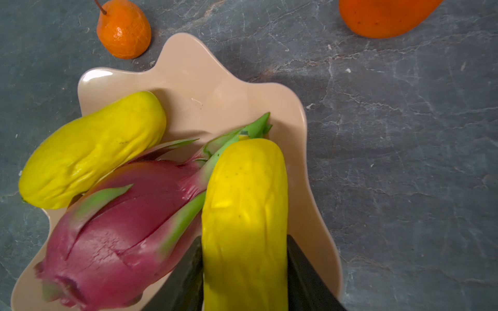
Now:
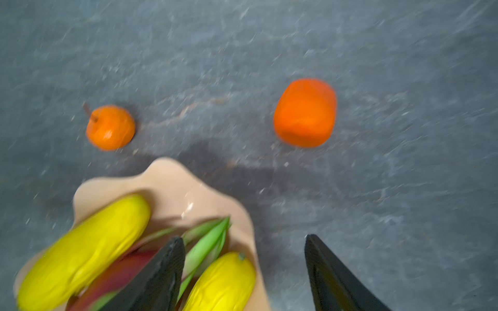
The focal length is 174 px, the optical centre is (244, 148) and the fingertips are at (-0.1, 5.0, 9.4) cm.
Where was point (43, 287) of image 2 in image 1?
[40, 174]
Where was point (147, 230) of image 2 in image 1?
[163, 140]
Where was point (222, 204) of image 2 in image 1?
[258, 102]
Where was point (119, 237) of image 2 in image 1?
[126, 134]
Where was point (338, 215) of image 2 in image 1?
[427, 139]
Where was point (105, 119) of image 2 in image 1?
[115, 11]
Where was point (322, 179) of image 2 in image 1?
[404, 90]
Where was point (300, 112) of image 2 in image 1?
out of view
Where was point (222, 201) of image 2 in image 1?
[260, 95]
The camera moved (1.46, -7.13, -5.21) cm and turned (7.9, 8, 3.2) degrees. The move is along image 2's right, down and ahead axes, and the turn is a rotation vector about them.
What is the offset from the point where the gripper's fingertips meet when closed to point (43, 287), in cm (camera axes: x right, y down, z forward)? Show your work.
In image 1: (40, 174)
Lens distortion: small
Corrected for the turn = (40, 174) rotated by (-7.9, -8, -3.2) degrees = (-37, 223)
Parallax in x = -37 - 43 = -80 px
Pixels from centre = -37 - 244 = -281 px
Depth = (focal length · move right - pixels from centre · move ahead) / parallax = (174 · 1.46 - (-281) · (-5.21)) / (-80) = (254.04 - 1464.01) / (-80) = -1209.97 / (-80) = 15.1 cm
Right of the camera ≈ -17.4 cm
Down from the camera ≈ 11.3 cm
From the fingertips = (right, down, depth) - fingertips = (-17.4, 11.3, 15.1) - (-0.1, 5.0, 9.4) = (-17.3, 6.3, 5.7) cm
Between the fingers? no
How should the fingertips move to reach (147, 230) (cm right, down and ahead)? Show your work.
In image 1: (163, 140)
Lens distortion: small, but non-square pixels can throw off triangulation
Depth ≈ 21.7 cm
Right of the camera ≈ -12.1 cm
Down from the camera ≈ 9.6 cm
From the fingertips = (right, down, depth) - fingertips = (-12.1, 9.6, 21.7) - (-0.1, 5.0, 9.4) = (-12.0, 4.6, 12.3) cm
Between the fingers? no
